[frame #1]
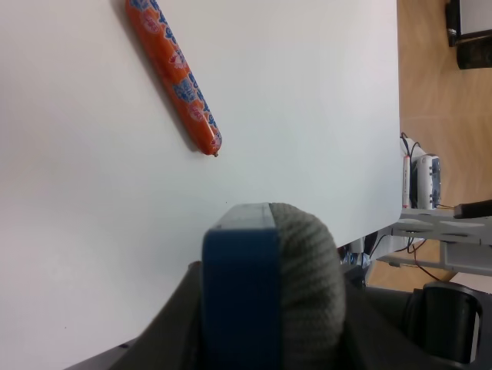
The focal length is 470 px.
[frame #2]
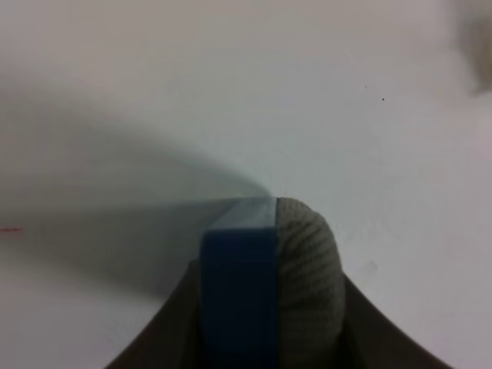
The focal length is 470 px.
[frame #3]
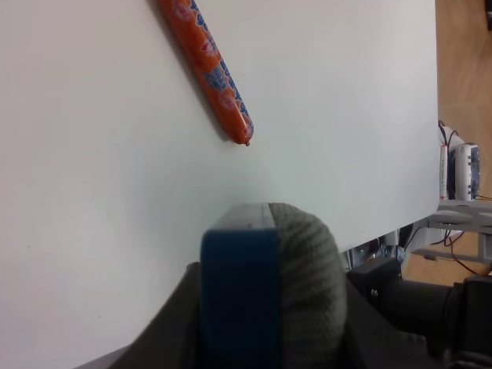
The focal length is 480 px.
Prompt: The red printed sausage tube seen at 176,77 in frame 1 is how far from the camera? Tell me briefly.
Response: Approximately 44.9 centimetres.

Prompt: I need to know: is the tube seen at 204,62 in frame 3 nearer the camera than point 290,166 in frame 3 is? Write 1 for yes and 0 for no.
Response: 1

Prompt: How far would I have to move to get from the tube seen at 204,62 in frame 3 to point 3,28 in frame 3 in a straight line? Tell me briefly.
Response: It's about 17.1 centimetres.

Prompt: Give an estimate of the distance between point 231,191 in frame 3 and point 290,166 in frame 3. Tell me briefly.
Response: Close to 10.5 centimetres.

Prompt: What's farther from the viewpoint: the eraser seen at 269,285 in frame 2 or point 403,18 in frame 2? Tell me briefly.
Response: It would be point 403,18 in frame 2.

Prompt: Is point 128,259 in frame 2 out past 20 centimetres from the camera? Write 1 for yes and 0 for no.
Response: 0

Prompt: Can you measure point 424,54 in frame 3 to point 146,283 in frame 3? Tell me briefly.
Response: It comes to 66.0 centimetres.

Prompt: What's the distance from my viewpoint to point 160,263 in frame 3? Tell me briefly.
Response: That's 44.2 centimetres.

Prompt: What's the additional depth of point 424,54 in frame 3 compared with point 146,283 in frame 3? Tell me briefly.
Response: Roughly 41.6 centimetres.

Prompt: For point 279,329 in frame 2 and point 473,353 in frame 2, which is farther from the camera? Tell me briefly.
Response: Point 473,353 in frame 2.

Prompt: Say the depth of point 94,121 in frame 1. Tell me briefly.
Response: About 40.8 centimetres from the camera.

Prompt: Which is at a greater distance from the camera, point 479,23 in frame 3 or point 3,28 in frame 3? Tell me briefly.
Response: point 479,23 in frame 3

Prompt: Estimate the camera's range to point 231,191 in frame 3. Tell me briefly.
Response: 50.8 centimetres or so.

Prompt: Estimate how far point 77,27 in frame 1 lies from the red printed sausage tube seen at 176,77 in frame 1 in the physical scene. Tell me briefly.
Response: About 9.6 centimetres apart.

